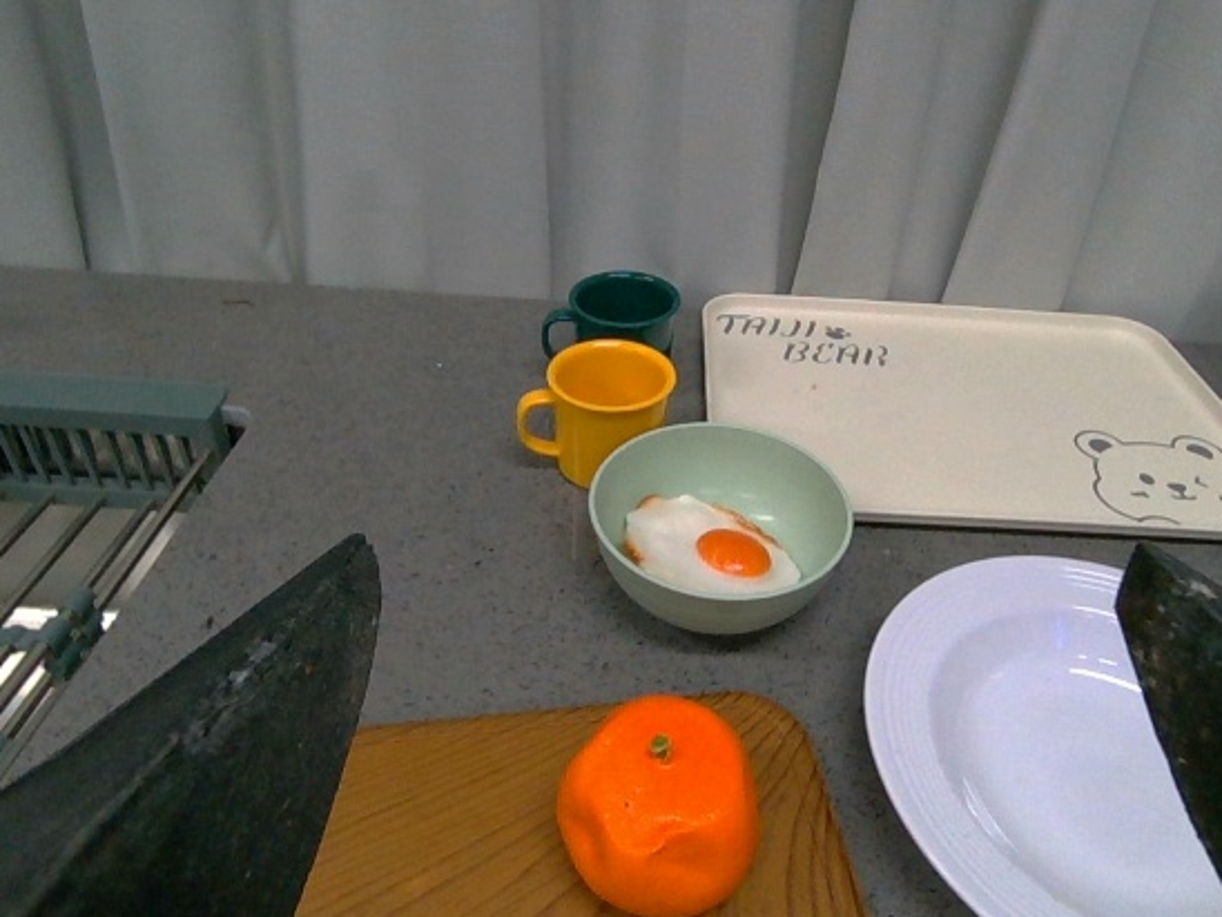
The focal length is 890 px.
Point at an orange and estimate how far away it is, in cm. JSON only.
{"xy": [658, 806], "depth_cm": 30.0}
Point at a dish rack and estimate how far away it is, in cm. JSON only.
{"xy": [61, 505], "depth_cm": 59.7}
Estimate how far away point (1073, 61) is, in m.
0.617
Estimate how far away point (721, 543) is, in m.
0.467
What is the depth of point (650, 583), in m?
0.403
